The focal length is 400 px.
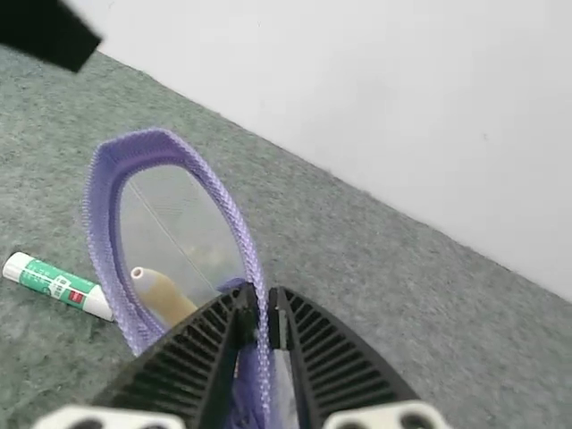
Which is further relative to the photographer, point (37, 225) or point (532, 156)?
point (532, 156)

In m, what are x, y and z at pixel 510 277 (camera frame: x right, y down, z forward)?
(0.253, 0.073, 0.473)

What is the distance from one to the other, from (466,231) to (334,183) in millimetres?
165

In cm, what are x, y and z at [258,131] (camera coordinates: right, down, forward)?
(-4.4, -10.3, 50.0)

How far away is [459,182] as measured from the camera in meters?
0.45

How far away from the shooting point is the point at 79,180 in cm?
36.6

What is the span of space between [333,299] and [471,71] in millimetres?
250

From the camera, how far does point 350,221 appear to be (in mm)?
450

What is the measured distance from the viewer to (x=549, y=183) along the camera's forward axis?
41.1cm

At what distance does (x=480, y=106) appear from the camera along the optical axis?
0.40 metres

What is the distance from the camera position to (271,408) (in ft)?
0.39

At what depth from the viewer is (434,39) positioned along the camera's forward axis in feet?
1.24

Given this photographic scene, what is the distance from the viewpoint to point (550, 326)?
0.44 metres

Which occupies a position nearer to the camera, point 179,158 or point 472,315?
point 179,158

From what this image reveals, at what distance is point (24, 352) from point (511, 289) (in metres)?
0.47

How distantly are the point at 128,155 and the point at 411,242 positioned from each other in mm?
373

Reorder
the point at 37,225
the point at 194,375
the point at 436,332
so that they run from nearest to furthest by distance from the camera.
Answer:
the point at 194,375 → the point at 37,225 → the point at 436,332

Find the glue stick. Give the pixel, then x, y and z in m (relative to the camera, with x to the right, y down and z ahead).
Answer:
[54,284], at (-0.165, 0.048, 0.277)

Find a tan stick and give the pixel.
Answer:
(162, 298)
